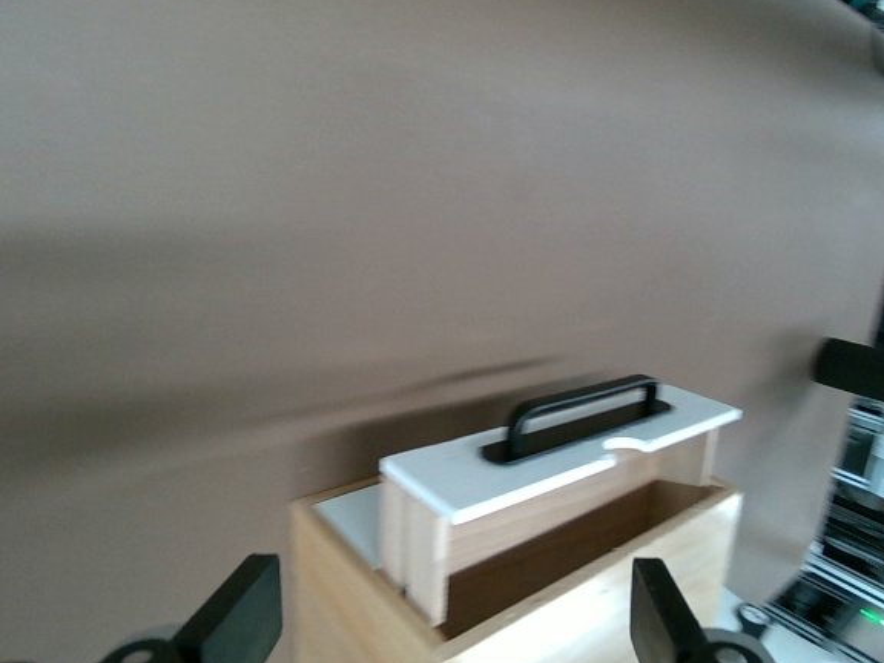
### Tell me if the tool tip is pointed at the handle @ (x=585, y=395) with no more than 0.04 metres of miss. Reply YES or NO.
NO.

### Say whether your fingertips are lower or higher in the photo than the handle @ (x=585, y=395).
In the photo, the fingertips appear lower than the handle @ (x=585, y=395).

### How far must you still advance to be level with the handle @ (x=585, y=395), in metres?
Close to 0.281 metres.

